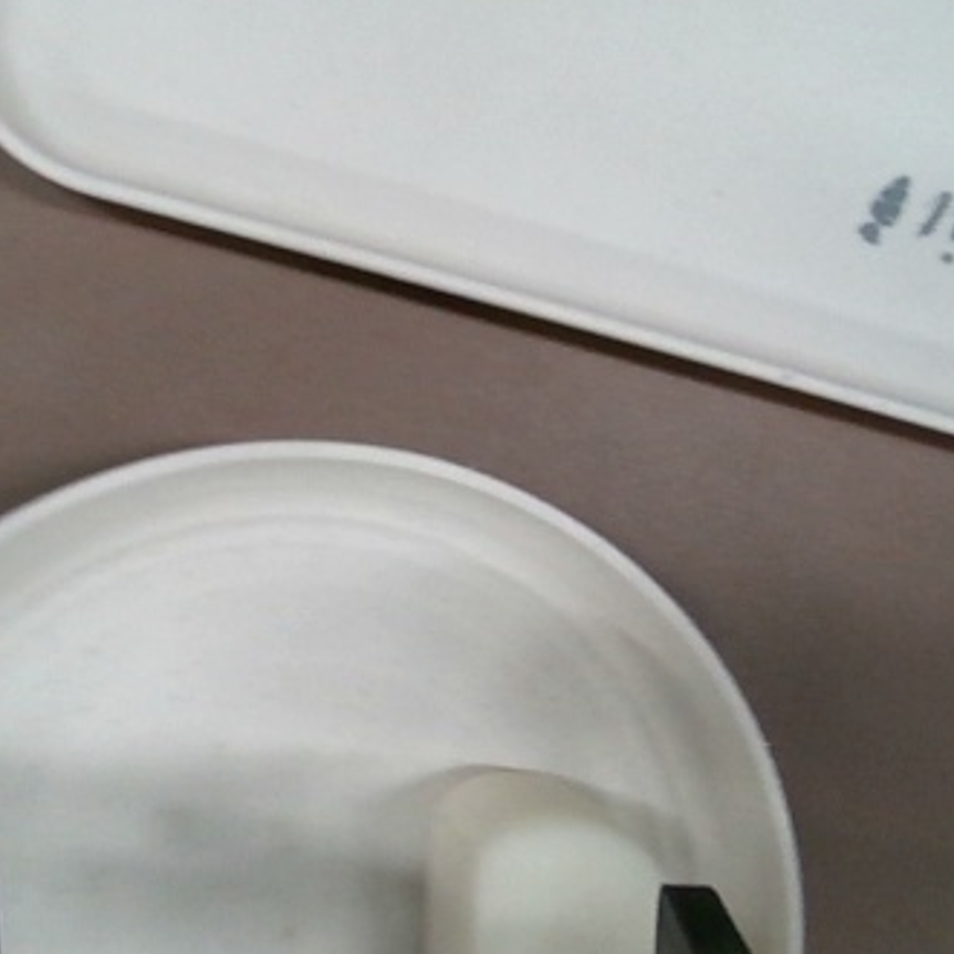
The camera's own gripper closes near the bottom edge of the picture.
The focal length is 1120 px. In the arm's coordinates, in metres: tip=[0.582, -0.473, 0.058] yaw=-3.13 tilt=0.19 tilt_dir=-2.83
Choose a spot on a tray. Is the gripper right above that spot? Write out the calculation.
Tray: pixel (912, 122)
Where the gripper would land: (290, 829)
Error right in the picture ~ 0.135 m
Error up in the picture ~ 0.144 m
Picture right, in the arm's axes = (cos(yaw), sin(yaw)) = (cos(-3.13), sin(-3.13)) = (-1.000, -0.012)
Picture up, in the arm's axes = (-sin(yaw), cos(yaw)) = (0.012, -1.000)
Move = error right * picture right + error up * picture up = 0.135 * (-1.000, -0.012) + 0.144 * (0.012, -1.000) = (-0.133, -0.146) m
New position = tip + move = (0.582, -0.473) + (-0.133, -0.146) = (0.449, -0.619) m
Distance to move = sqrt((-0.133)**2 + (-0.146)**2) = 0.197 m
Lined up (within 0.02 m)? 0.197 >= 0.02, so no
